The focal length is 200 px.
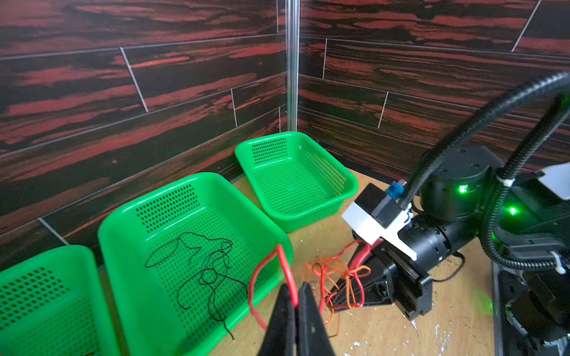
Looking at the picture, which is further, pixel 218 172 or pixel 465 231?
pixel 218 172

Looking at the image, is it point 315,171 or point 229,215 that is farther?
point 315,171

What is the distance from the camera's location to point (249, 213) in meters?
0.46

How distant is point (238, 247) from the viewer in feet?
1.58

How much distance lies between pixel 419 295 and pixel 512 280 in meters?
0.40

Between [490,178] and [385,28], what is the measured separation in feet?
1.65

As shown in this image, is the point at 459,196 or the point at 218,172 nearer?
the point at 459,196

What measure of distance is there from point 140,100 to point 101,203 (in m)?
0.22

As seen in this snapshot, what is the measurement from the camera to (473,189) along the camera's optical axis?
0.22 metres

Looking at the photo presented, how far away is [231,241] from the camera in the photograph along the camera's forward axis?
0.49 m

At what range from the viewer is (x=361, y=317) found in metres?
0.38

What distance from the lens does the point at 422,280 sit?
0.20 m

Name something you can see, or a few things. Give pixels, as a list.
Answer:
- red cable (285, 265)

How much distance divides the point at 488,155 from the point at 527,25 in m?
0.40

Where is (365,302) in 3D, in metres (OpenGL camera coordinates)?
(0.087, -0.138, -0.244)

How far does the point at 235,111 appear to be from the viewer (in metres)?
0.61

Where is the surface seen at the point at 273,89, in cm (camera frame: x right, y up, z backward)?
(-7.4, 31.1, -72.2)

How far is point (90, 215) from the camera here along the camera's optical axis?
0.41 meters
